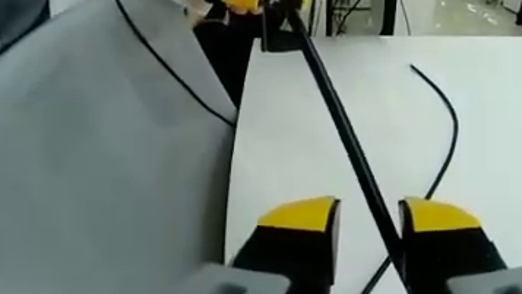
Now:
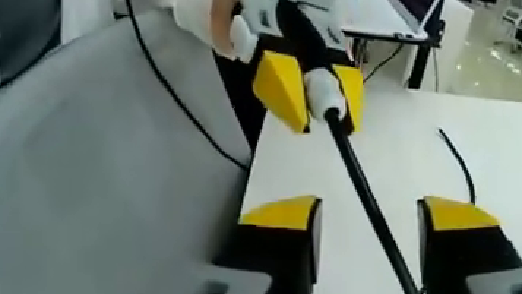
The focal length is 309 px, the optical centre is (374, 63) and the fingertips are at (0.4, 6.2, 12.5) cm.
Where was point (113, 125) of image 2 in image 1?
[103, 85]
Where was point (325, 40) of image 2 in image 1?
out of view
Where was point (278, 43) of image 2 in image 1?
out of view
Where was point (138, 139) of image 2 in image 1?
[127, 98]
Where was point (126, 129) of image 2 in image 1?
[116, 88]
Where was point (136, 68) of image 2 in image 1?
[120, 33]
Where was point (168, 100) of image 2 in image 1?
[152, 61]
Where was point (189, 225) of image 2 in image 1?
[183, 180]
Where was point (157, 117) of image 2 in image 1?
[143, 80]
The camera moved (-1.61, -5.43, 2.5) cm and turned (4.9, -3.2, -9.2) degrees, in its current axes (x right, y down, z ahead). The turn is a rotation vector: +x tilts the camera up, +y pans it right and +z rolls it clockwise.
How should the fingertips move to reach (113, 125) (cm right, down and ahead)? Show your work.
Match in image 1: (103, 85)
Lens distortion: too large to triangulate
Estimated depth: about 19.2 cm
Right of the camera: about -22.6 cm
Down from the camera: about 5.4 cm
From the fingertips = (right, down, depth) - fingertips = (-22.6, 5.4, 19.2) - (0.4, 6.2, 12.5) = (-23.0, -0.8, 6.7) cm
If I closed now, would that point be between the fingertips? no
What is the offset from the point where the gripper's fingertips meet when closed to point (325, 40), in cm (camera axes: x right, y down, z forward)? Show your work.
Match in image 1: out of view, so can't triangulate
Estimated depth: about 20.7 cm
Right of the camera = (x - centre x) * depth / focal length = (325 - 374) * 20.7 / 309 = -3.3 cm
Down from the camera = (y - centre y) * depth / focal length = (40 - 63) * 20.7 / 309 = -1.5 cm
From the fingertips = (right, down, depth) - fingertips = (-3.3, -1.5, 20.7) - (0.4, 6.2, 12.5) = (-3.7, -7.7, 8.2) cm
If I closed now, would that point be between the fingertips? no
